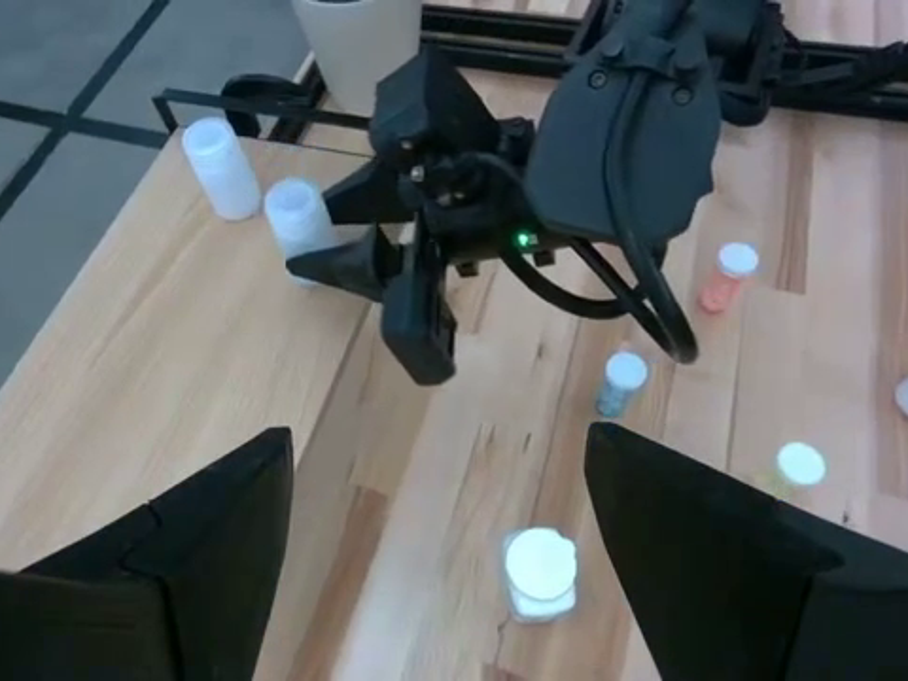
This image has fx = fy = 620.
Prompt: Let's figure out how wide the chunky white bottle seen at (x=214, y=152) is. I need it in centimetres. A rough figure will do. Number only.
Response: 3

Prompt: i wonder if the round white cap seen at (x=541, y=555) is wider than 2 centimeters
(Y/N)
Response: Y

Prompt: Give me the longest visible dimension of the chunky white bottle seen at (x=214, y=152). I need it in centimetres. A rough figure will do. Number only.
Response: 7

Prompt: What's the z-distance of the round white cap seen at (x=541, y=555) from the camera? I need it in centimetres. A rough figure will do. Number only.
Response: 35

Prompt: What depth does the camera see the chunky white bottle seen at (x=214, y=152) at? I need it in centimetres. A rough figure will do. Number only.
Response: 37

